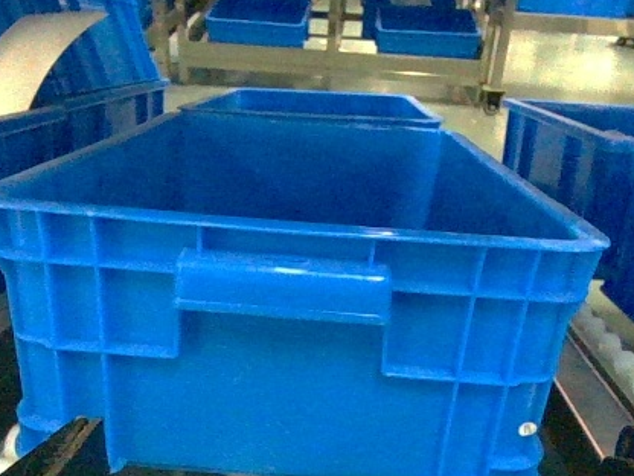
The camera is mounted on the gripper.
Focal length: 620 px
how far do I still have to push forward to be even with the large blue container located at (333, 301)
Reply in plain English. Looking down the gripper's axis, the fingertips are behind the large blue container located at (333, 301) by 17.5 cm.
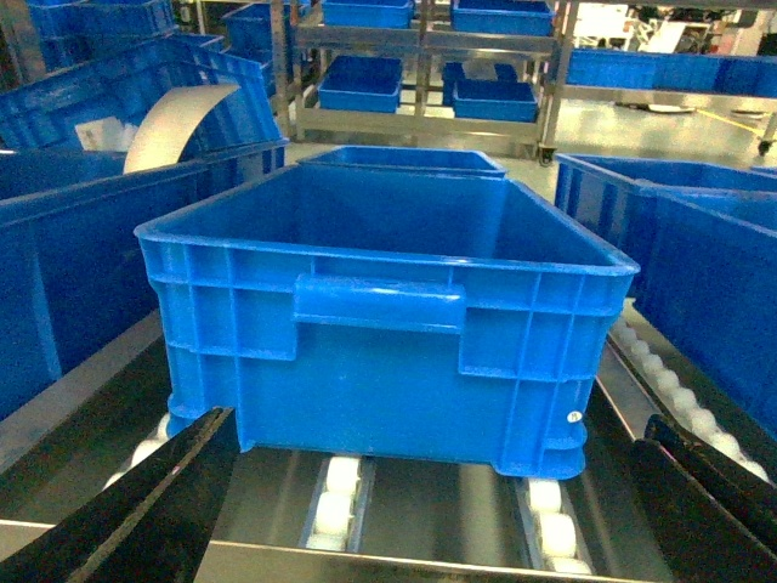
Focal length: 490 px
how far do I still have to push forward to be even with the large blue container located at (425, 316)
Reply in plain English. Looking down the gripper's axis, the fingertips are behind the large blue container located at (425, 316) by 17.6 cm.
